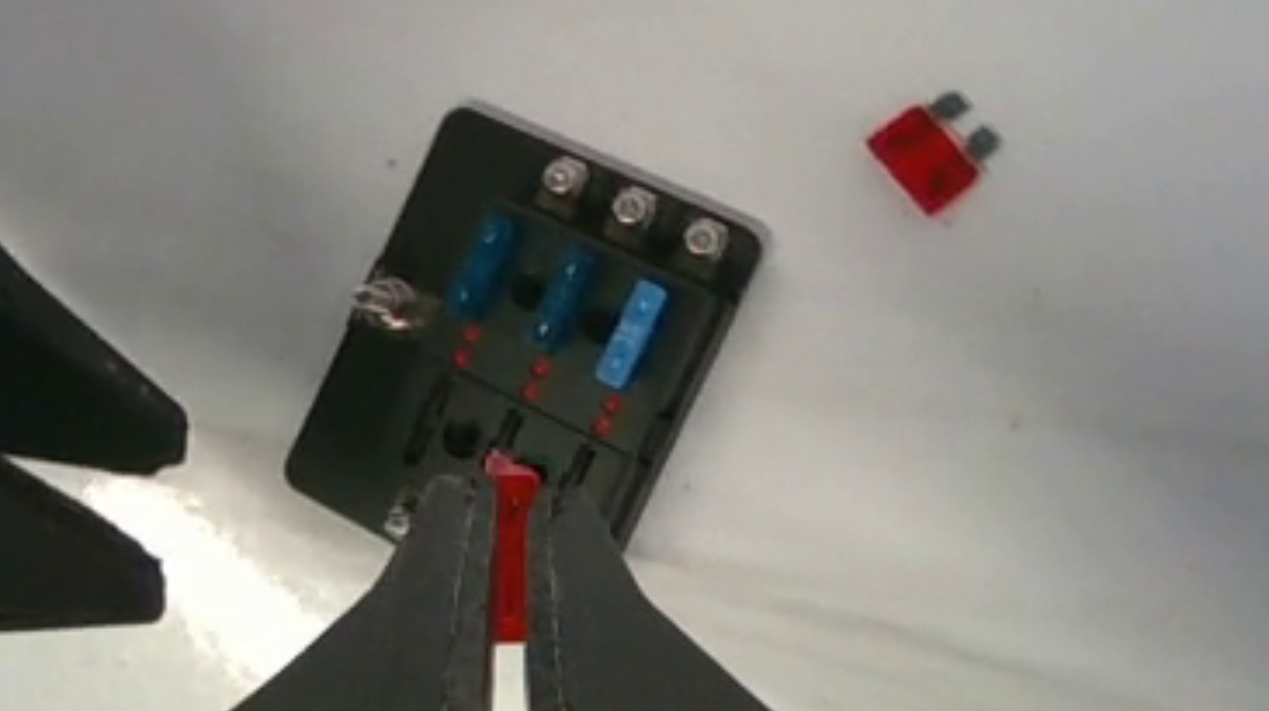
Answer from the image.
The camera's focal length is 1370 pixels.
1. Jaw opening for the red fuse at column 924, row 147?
0.7in
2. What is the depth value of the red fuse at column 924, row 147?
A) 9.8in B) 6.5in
A
